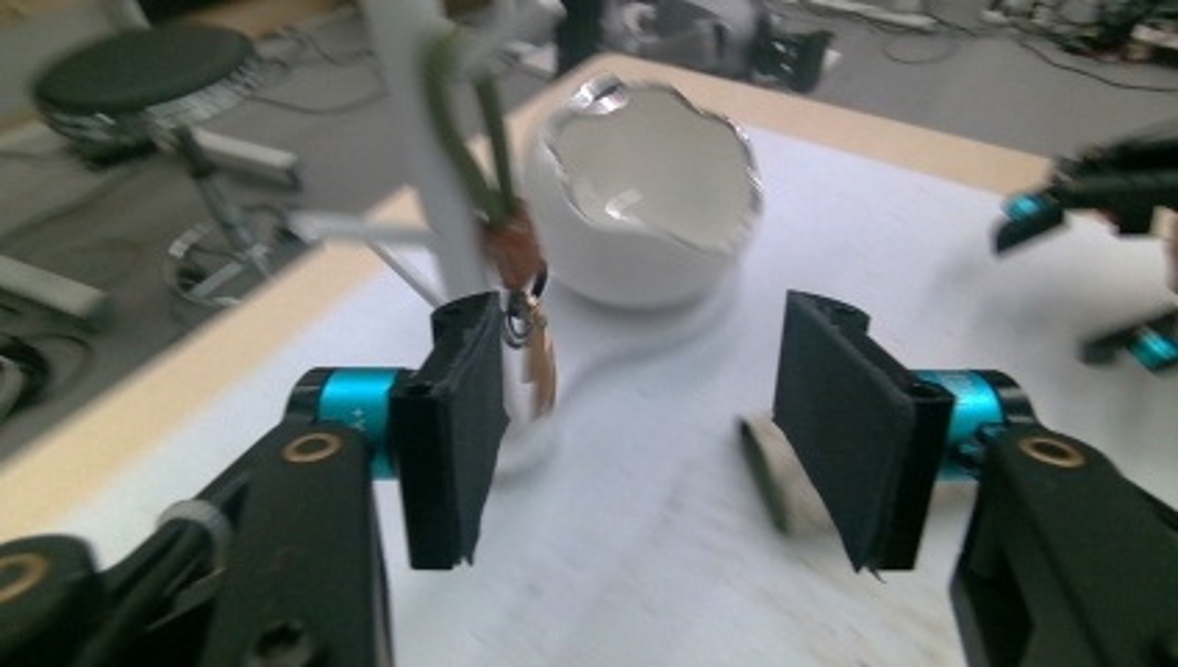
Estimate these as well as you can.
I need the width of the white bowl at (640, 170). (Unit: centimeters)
12.5 cm
